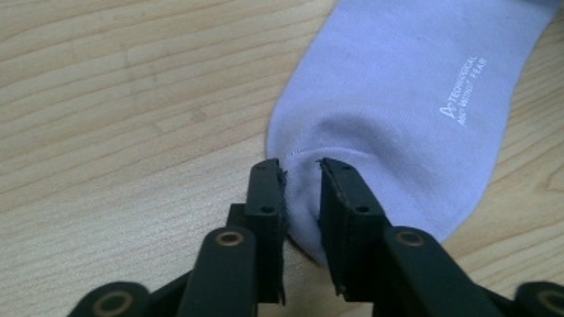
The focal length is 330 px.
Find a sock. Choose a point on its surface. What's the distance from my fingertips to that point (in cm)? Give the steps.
Where the fingertips would meet: at (295, 190), depth ≈ 11.4 cm
Sock: at (393, 105), depth ≈ 11.1 cm
Forward = object depth - fingertip depth = 11.1 - 11.4 = -0.3 cm
Right of the fingertips ≈ 3.3 cm
Down from the fingertips ≈ -2.9 cm
Total distance = √(forward² + right² + down²) = √((-0.3)² + 3.3² + (-2.9)²) = 4.4 cm
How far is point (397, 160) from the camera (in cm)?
10.0
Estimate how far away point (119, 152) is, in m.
0.12
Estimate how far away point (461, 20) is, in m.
0.14
